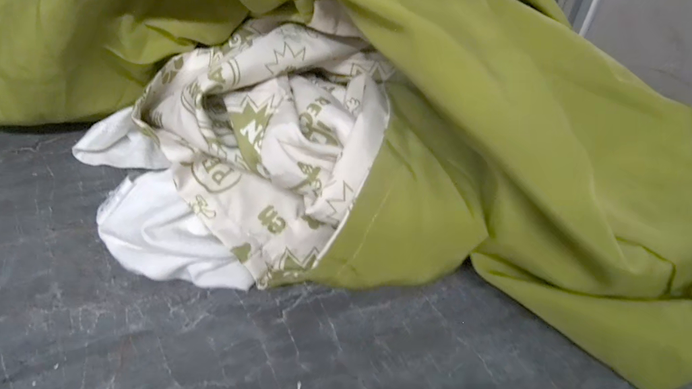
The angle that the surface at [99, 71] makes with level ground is 70°.
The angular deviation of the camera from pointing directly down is 50°.
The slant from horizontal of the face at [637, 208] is 12°.
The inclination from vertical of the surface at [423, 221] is 35°.
